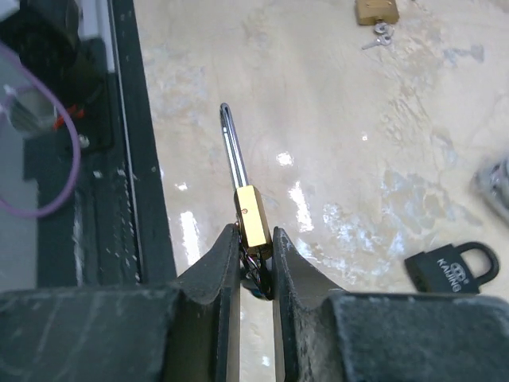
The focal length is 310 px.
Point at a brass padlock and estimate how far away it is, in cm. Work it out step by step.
Location: (382, 12)
Opposite edges: (356, 12), (398, 12)
Size in the image = 398 - 356 = 42 px
Real size ≈ 5.9 cm
Distance from the camera = focal length × real size / size in the image = 310 × 5.9 / 42 = 43.5 cm
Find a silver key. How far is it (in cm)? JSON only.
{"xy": [384, 40], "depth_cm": 44.3}
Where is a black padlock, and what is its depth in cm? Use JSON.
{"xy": [439, 270], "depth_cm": 29.8}
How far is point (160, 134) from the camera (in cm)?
40.6
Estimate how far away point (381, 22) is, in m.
0.452
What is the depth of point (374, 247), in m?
0.337
